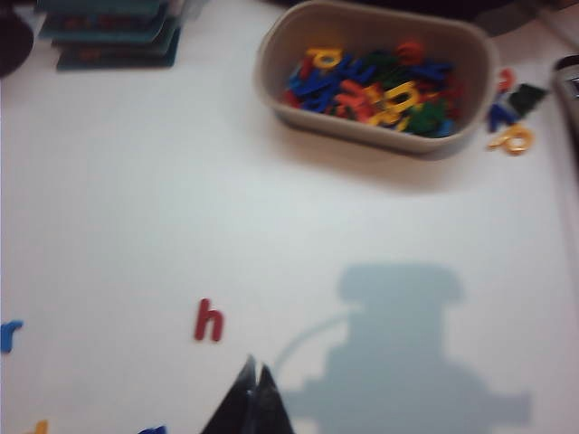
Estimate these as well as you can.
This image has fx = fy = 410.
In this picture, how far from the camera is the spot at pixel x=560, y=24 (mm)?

The camera is 383 millimetres from the spot at pixel x=560, y=24.

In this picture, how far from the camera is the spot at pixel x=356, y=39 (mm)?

The camera is 377 millimetres from the spot at pixel x=356, y=39.

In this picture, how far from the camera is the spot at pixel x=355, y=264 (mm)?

The camera is 334 millimetres from the spot at pixel x=355, y=264.

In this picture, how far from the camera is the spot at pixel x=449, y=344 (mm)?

The camera is 307 millimetres from the spot at pixel x=449, y=344.

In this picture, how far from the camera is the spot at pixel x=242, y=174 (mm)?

The camera is 372 millimetres from the spot at pixel x=242, y=174.

